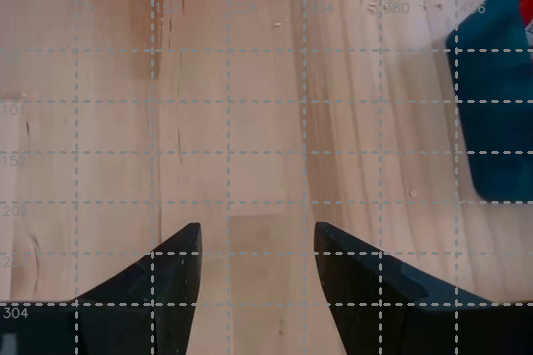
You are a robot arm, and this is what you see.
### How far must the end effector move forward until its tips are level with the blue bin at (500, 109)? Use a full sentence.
The fingertips would draw even with the blue bin at (500, 109) after a forward move of 6.4 inches.

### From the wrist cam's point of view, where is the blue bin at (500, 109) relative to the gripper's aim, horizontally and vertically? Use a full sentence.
The alignment correction needed for the blue bin at (500, 109) in the end effector's frame is 8.1 inches right and 0.7 inches up.

